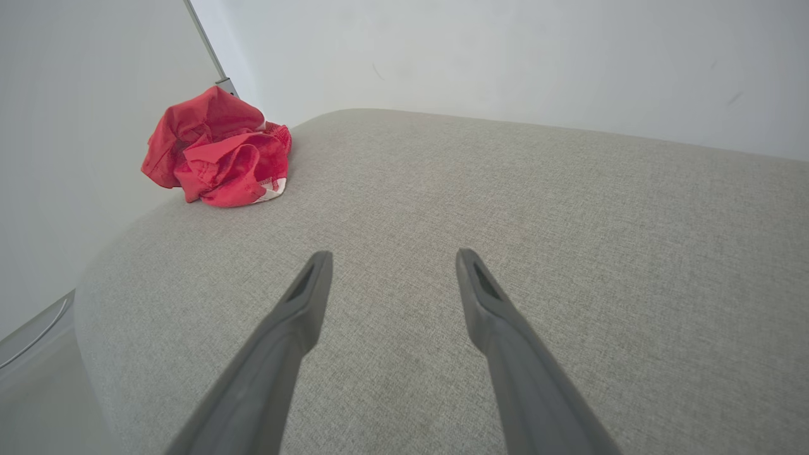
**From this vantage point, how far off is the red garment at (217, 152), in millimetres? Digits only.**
317

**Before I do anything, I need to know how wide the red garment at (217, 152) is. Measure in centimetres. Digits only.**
15.1

